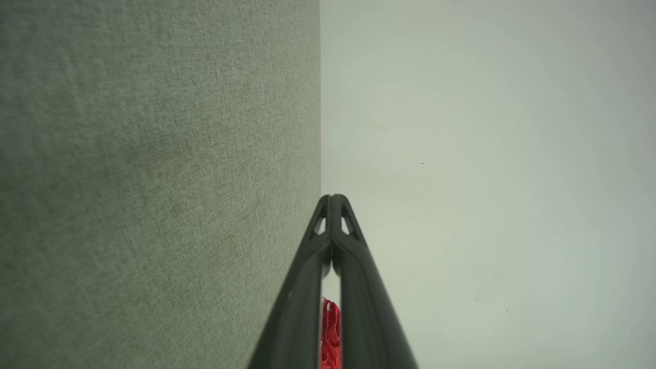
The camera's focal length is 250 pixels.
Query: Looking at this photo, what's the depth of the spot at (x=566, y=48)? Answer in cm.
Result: 33.1 cm from the camera.
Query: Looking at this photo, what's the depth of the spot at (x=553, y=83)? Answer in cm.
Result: 33.8 cm from the camera.
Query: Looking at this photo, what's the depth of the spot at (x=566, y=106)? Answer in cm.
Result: 34.4 cm from the camera.
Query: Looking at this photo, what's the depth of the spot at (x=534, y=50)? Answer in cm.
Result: 33.3 cm from the camera.
